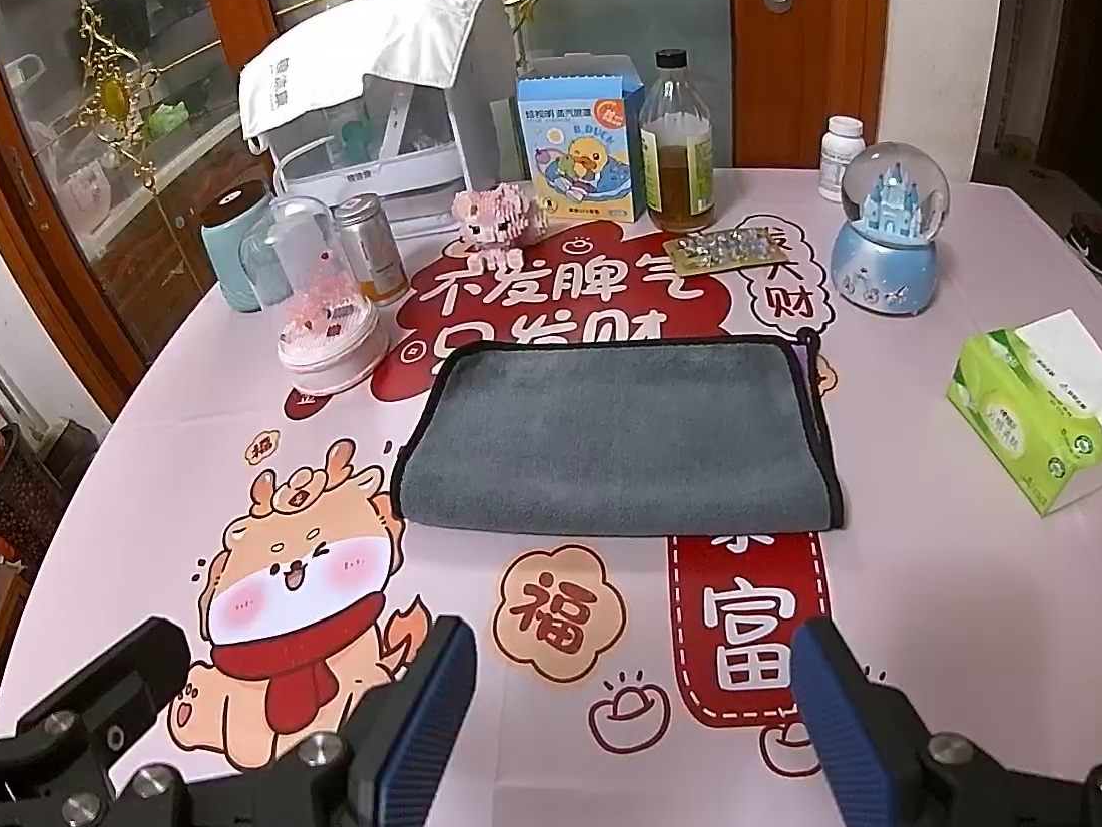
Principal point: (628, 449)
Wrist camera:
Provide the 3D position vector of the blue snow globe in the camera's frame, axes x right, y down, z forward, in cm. [22.4, -23.6, 45.4]
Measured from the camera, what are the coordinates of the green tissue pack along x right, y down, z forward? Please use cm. [28.6, -5.4, 36.0]
